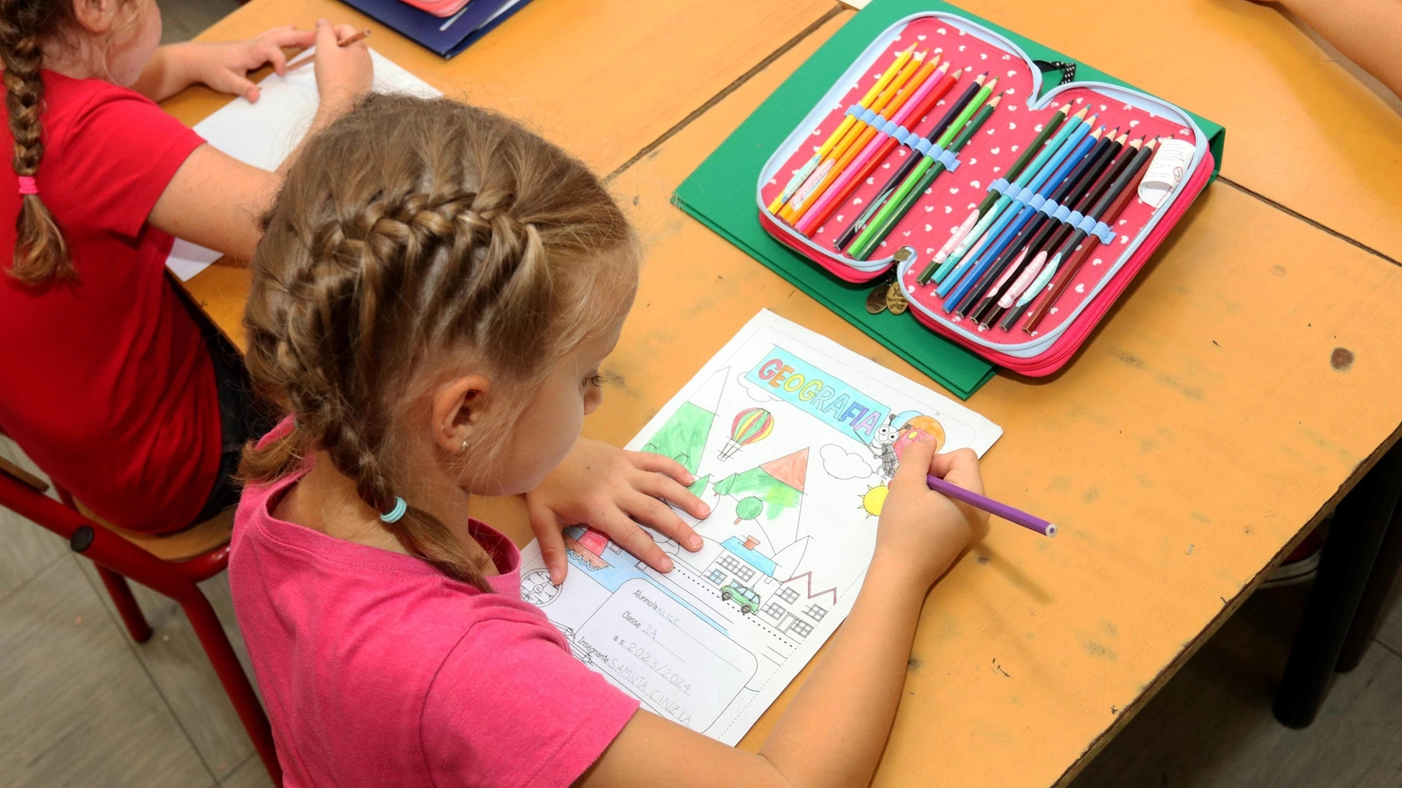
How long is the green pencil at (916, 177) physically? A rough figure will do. 7 inches
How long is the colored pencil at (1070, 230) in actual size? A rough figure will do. 6 inches
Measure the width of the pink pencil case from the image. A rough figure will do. 12 inches
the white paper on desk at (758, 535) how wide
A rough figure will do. 7 inches
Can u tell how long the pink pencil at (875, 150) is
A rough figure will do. 7 inches
